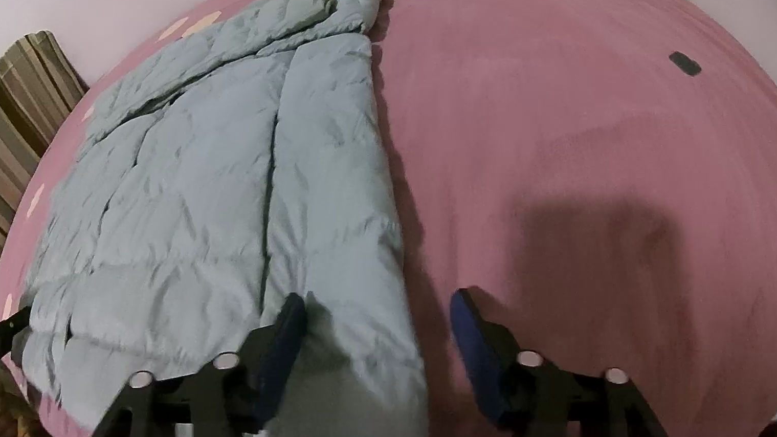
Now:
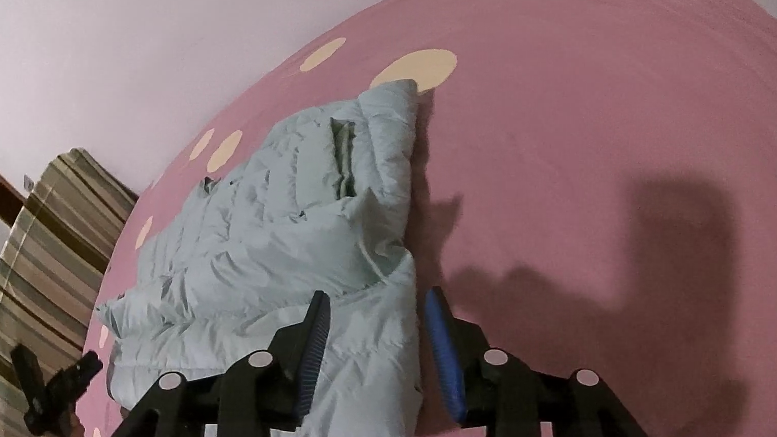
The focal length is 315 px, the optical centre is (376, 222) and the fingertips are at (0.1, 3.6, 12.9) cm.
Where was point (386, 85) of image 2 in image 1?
out of view
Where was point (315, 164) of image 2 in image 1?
out of view
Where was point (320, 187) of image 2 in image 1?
[311, 4]
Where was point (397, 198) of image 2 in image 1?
[368, 9]
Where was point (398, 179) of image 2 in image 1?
[371, 2]
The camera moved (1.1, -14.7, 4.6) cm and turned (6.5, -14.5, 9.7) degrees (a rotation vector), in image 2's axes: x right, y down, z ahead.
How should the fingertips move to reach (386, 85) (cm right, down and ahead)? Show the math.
In image 1: out of view, so can't triangulate
Depth ≈ 27.5 cm
Right of the camera ≈ 1.0 cm
Down from the camera ≈ -12.8 cm
From the fingertips = (right, down, depth) − fingertips = (1.0, -12.8, 27.5) − (0.1, 3.6, 12.9) = (0.9, -16.4, 14.6) cm
Would the fingertips close on that exact spot? no
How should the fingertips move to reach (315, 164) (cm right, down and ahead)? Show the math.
In image 1: out of view, so can't triangulate
Depth ≈ 27.0 cm
Right of the camera = (x − centre x) × depth / focal length = (315 − 376) × 27.0 / 315 = -5.2 cm
Down from the camera = (y − centre y) × depth / focal length = (164 − 222) × 27.0 / 315 = -5.0 cm
From the fingertips = (right, down, depth) − fingertips = (-5.2, -5.0, 27.0) − (0.1, 3.6, 12.9) = (-5.3, -8.6, 14.1) cm
Would the fingertips close on that exact spot? no
